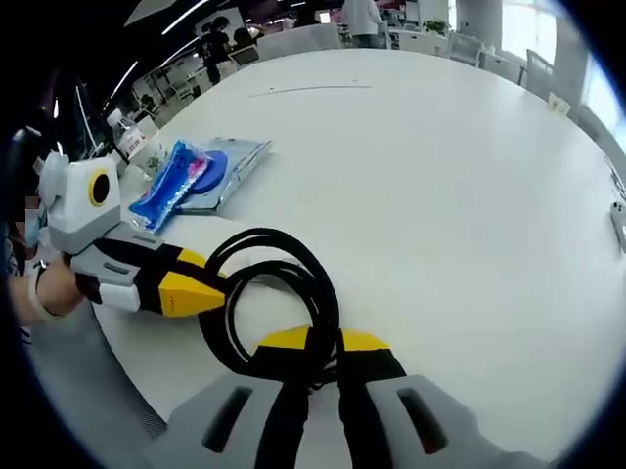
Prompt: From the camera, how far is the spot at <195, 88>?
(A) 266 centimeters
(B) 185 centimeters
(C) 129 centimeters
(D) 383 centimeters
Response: A

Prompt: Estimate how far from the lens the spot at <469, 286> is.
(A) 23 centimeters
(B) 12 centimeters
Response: B

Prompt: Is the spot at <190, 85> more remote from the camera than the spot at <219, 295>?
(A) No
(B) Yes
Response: B

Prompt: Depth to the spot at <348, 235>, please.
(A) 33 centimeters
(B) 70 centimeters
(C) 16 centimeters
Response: C

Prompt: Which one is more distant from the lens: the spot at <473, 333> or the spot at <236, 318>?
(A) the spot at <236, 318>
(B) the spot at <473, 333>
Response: A

